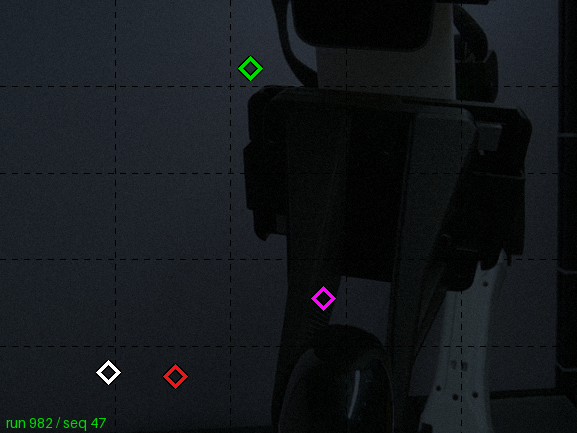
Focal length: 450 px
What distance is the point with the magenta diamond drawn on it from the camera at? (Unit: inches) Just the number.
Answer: 4.9
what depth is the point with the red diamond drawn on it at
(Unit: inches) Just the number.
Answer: 30.1
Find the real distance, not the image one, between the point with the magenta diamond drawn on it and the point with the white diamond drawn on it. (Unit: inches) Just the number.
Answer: 29.9
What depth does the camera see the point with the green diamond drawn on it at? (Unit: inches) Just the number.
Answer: 26.6
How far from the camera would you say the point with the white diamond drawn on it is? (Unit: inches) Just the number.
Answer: 30.6
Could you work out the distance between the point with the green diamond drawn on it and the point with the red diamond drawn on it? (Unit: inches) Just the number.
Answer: 20.0
